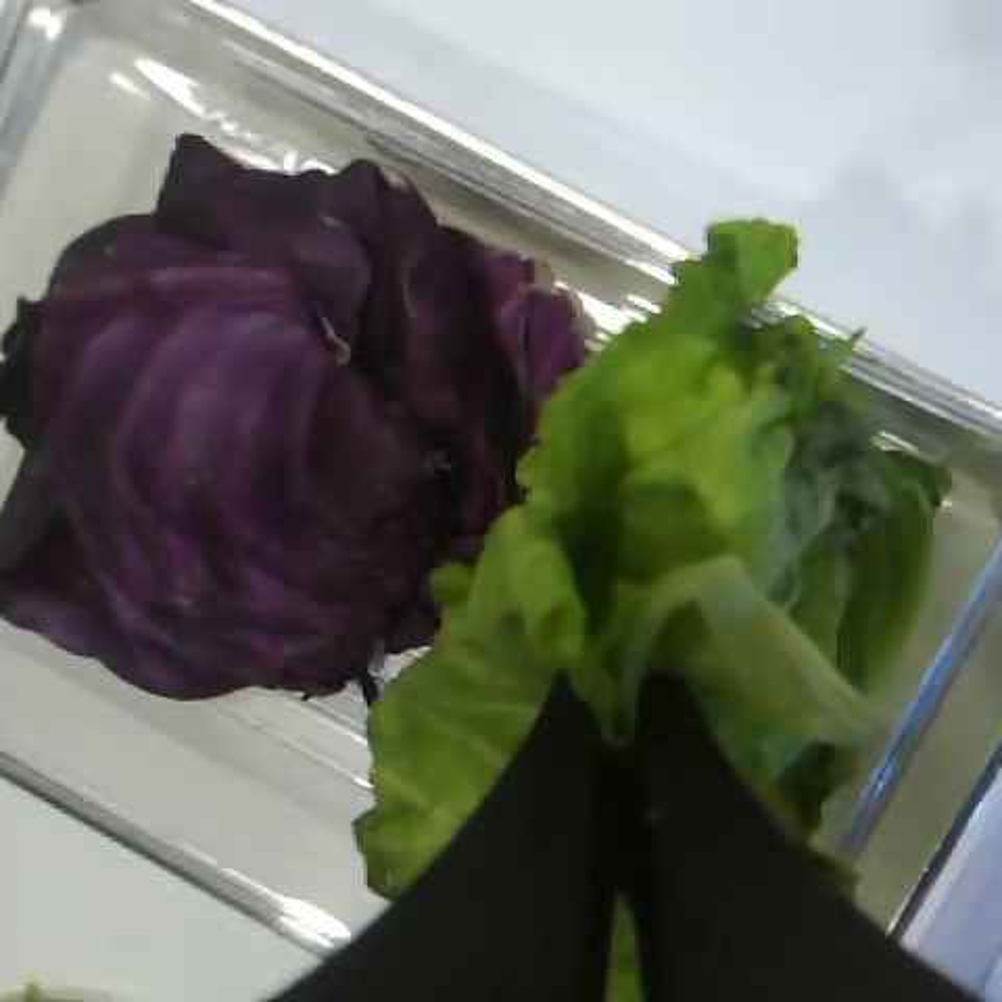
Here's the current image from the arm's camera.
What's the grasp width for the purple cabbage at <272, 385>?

around 9.1 cm

